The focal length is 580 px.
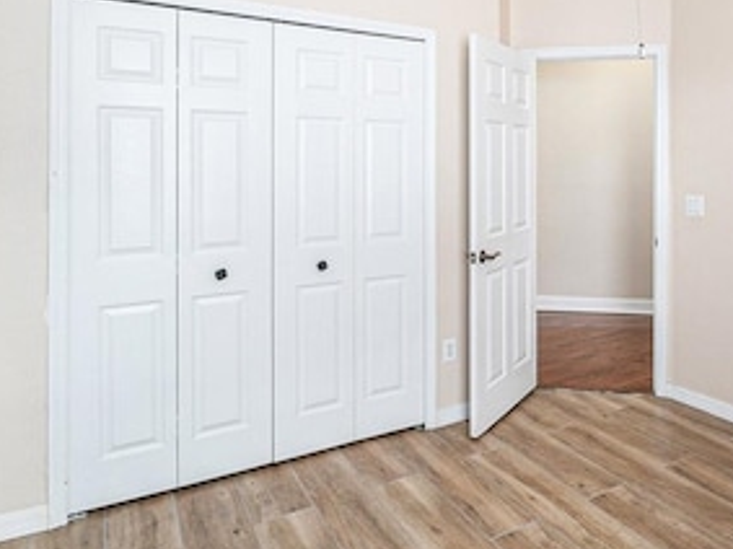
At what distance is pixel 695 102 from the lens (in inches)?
110

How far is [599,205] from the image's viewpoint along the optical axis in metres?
5.12

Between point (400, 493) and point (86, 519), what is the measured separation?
1.15m

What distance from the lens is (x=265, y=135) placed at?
2.71 meters

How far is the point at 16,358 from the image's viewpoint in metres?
2.58

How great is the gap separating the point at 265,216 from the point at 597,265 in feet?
11.7

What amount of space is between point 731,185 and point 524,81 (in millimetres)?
1287

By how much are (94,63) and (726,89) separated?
289 cm

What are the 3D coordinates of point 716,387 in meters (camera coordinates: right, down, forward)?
(1.91, 0.62, 2.94)

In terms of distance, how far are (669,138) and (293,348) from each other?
2283mm

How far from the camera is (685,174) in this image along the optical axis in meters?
2.93

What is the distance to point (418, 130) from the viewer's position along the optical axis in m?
2.93

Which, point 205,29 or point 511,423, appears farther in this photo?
point 511,423

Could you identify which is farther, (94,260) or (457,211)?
(457,211)

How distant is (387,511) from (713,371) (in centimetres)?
184

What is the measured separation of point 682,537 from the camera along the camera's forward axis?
207 cm

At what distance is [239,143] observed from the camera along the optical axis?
268 cm

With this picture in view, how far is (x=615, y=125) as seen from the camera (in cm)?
492

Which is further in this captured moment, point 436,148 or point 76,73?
point 436,148

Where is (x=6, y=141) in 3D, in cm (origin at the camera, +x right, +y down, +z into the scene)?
(-121, -52, 244)

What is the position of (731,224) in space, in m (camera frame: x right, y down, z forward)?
(1.94, -0.25, 2.71)
